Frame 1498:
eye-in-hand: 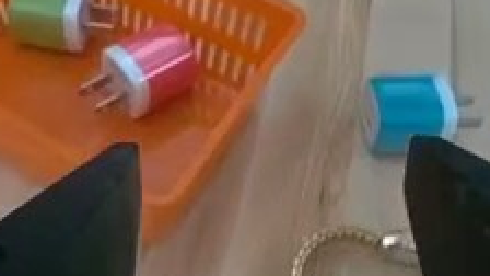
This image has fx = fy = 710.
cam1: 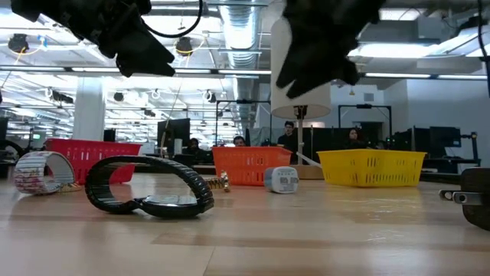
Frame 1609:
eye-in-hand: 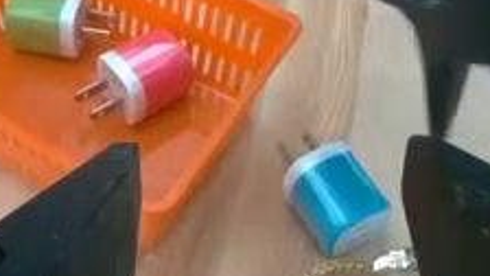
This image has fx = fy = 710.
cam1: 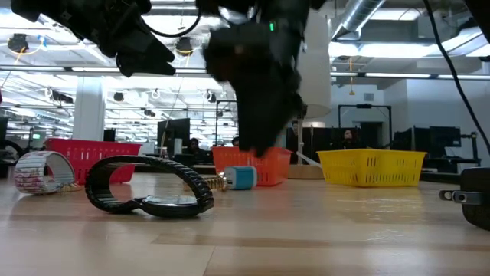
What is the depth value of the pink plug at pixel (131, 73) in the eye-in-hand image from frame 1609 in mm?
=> about 308 mm
